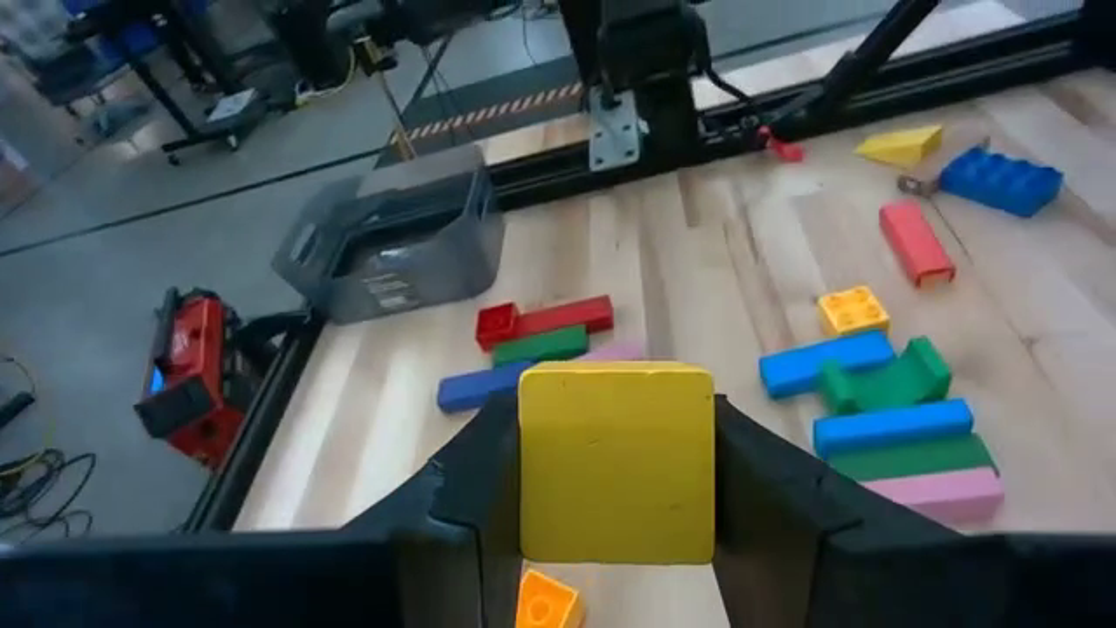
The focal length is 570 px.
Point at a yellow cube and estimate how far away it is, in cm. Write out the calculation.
Pixel: (614, 461)
Edge pixels: (617, 361), (617, 564)
Size in the image = 564 - 361 = 203 px
Real size ≈ 3.0 cm
Distance from the camera = focal length · real size / size in the image = 570 · 3.0 / 203 = 8.4 cm
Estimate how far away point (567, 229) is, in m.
0.54
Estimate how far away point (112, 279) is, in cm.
286.4
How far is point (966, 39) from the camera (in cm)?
52.5
